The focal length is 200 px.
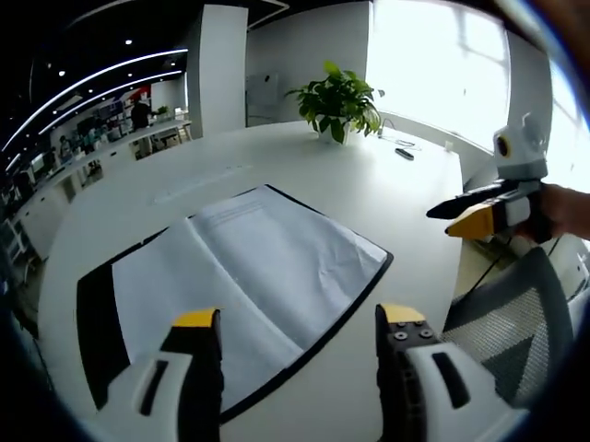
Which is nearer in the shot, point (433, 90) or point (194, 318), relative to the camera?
point (194, 318)

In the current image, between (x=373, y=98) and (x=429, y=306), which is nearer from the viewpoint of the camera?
(x=429, y=306)

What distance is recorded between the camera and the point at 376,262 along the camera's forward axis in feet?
0.822

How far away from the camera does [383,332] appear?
0.259 feet

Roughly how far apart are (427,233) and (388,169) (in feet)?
1.102

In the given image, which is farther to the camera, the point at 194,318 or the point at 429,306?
the point at 429,306

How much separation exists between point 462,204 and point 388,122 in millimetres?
2250

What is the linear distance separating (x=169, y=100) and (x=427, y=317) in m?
7.144

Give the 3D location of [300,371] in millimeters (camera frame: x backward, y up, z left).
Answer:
(-149, -149, -4)

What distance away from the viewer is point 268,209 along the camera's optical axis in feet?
1.163

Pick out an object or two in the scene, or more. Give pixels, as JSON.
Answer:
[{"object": "mesh chair", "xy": [502, 322]}]

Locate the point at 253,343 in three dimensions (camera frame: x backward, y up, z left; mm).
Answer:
(-164, -124, 44)

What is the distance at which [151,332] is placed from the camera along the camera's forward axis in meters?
0.153

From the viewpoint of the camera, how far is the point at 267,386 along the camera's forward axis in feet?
0.438

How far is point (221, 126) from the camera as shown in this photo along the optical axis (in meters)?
2.469

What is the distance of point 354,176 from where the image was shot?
1.691 ft

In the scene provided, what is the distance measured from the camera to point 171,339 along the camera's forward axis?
0.201 ft

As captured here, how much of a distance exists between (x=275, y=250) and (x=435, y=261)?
0.886 feet
